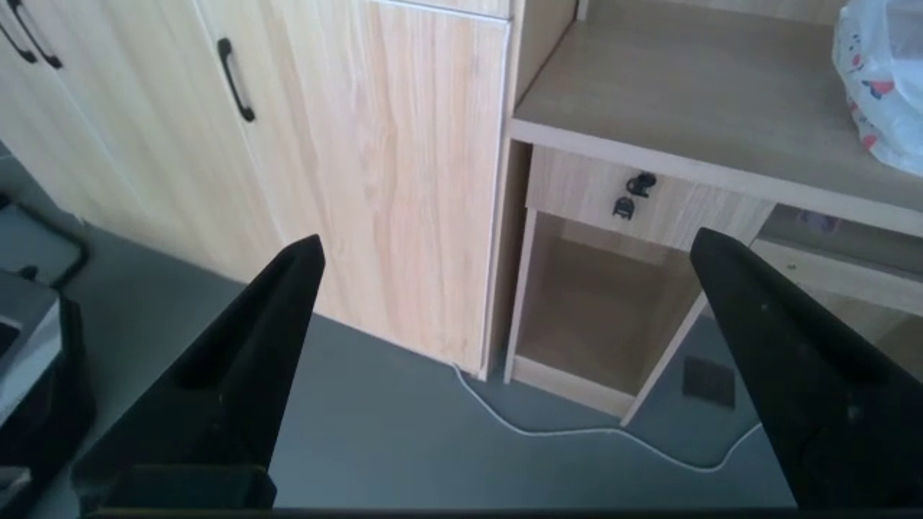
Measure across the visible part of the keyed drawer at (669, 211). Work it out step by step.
Actual span ≈ 27.3 cm
Edge pixels: (532, 178), (756, 232)
Span in pixels = √((756 - 532)² + (232 - 178)²) = 230 px
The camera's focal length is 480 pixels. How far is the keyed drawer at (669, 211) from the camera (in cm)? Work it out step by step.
Distance = focal length × actual span / span in pixels = 480 × 27.3 / 230 = 57.0 cm
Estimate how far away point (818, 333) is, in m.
0.09
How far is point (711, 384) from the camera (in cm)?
104.7
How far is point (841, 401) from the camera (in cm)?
7.8
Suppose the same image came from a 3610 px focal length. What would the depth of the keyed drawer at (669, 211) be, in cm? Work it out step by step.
Distance = focal length × actual span / span in pixels = 3610 × 27.3 / 230 = 428.5 cm
